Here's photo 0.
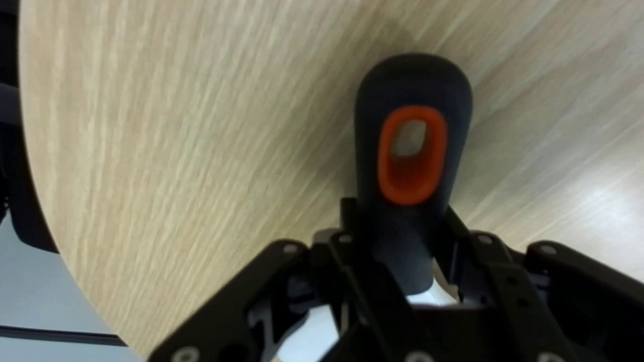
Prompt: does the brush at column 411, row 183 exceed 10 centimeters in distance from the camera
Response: yes

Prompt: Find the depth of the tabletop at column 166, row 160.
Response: 17.4 centimeters

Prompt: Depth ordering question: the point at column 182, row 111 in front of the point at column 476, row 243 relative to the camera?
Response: no

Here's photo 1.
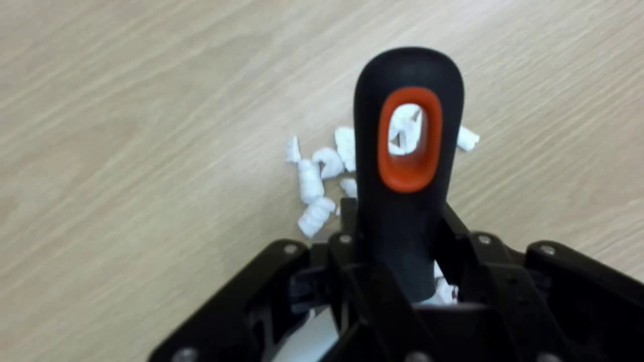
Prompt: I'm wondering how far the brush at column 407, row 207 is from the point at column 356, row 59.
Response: 16.1 centimeters

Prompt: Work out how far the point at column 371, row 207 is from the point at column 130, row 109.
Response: 21.0 centimeters

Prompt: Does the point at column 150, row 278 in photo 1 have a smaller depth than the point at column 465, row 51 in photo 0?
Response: no

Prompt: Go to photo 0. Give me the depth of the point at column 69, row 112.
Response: 16.0 centimeters

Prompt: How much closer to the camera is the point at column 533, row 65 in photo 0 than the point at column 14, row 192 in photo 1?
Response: 14.1 centimeters

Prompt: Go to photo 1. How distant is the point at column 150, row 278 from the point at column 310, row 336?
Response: 12.7 centimeters

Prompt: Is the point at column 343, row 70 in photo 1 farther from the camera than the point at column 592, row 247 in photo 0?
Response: yes

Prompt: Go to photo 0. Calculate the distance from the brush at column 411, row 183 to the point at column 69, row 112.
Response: 14.8 centimeters

